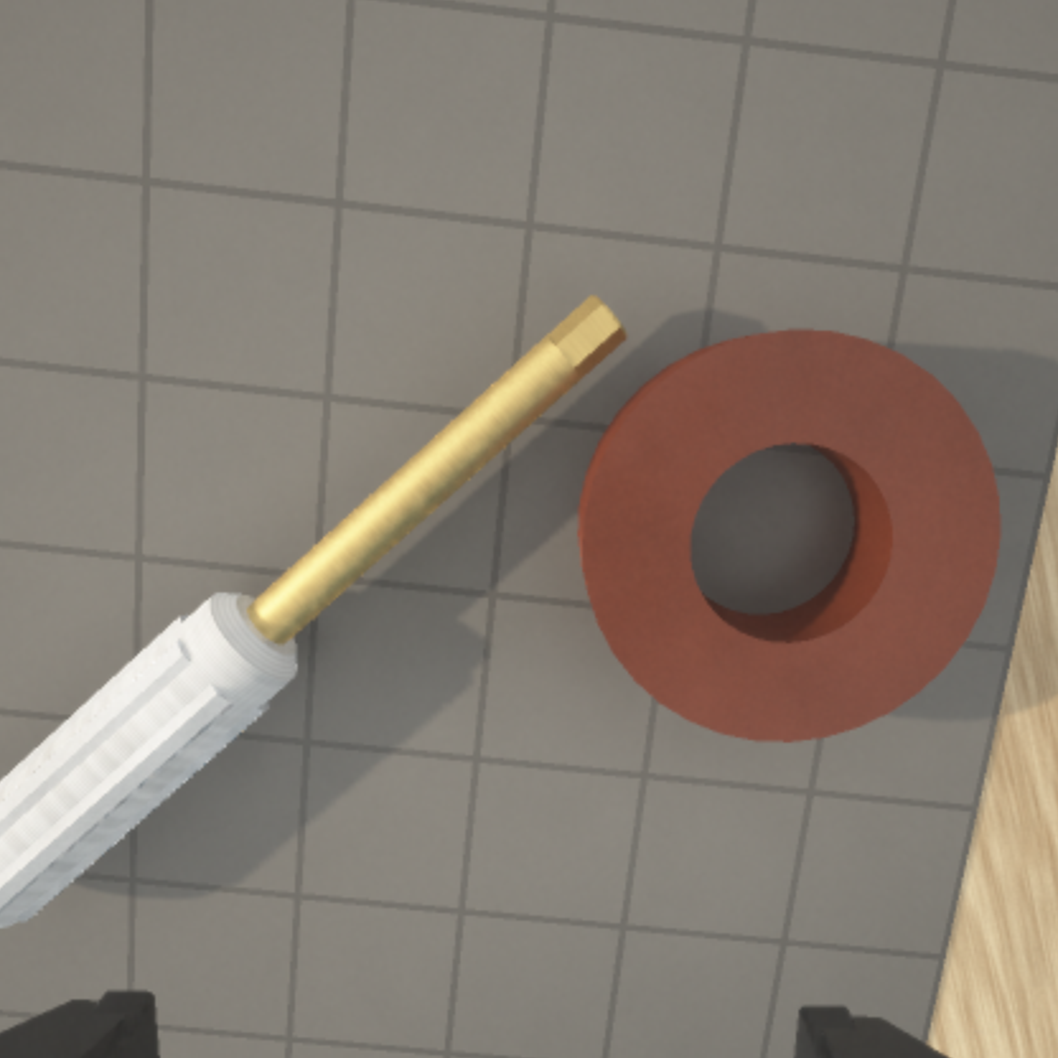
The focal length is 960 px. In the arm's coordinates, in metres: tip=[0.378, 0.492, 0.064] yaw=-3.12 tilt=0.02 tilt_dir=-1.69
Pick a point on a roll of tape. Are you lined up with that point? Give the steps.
Roll of tape: at (883, 578)
Going straight down, the gripper lands at: (504, 764)
Offset right in the picture ≈ 0.060 m
Offset up in the picture ≈ 0.042 m
Picture right, in the arm's axes = (cos(yaw), sin(yaw)) = (cos(-3.12), sin(-3.12)) = (-1.000, -0.022)
Picture up, in the arm's axes = (-sin(yaw), cos(yaw)) = (0.022, -1.000)
Move = offset right × picture right + offset up × picture up = 0.060 × (-1.000, -0.022) + 0.042 × (0.022, -1.000) = (-0.059, -0.043) m
Target = tip + move = (0.378, 0.492) + (-0.059, -0.043) = (0.319, 0.449) m
Length of the move = √((-0.059)² + (-0.043)²) = 0.073 m
Lined up (within 0.02 m)? 0.073 ≥ 0.02, so no
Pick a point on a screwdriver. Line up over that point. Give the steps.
Screwdriver: at (222, 665)
Going straight down, the gripper lands at: (504, 764)
Offset right in the picture ≈ -0.045 m
Offset up in the picture ≈ 0.025 m
Picture right, in the arm's axes = (cos(yaw), sin(yaw)) = (cos(-3.12), sin(-3.12)) = (-1.000, -0.022)
Picture up, in the arm's axes = (-sin(yaw), cos(yaw)) = (0.022, -1.000)
Move = offset right × picture right + offset up × picture up = -0.045 × (-1.000, -0.022) + 0.025 × (0.022, -1.000) = (0.046, -0.024) m
Target = tip + move = (0.378, 0.492) + (0.046, -0.024) = (0.424, 0.468) m
Length of the move = √(0.046² + (-0.024)²) = 0.052 m
Lined up already (within 0.02 m)? 0.052 ≥ 0.02, so no
